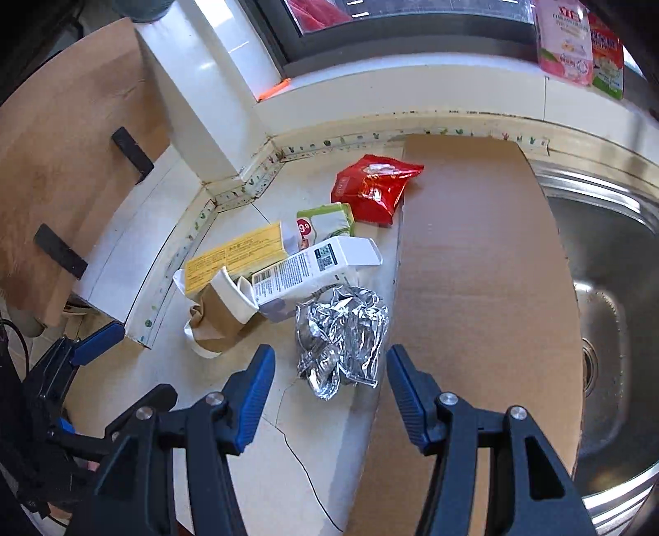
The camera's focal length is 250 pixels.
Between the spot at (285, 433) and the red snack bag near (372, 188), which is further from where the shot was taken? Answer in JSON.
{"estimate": "red snack bag near (372, 188)"}
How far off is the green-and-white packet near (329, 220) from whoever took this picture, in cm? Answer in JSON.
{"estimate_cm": 25}
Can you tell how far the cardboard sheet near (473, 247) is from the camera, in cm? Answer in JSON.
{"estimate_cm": 19}
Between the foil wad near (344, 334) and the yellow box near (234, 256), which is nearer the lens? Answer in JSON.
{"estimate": "foil wad"}
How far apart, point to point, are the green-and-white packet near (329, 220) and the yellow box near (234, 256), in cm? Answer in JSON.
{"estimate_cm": 10}
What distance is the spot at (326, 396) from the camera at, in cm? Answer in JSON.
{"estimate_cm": 15}
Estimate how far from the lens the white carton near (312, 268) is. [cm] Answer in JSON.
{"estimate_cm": 20}
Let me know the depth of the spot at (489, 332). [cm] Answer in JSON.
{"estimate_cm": 15}
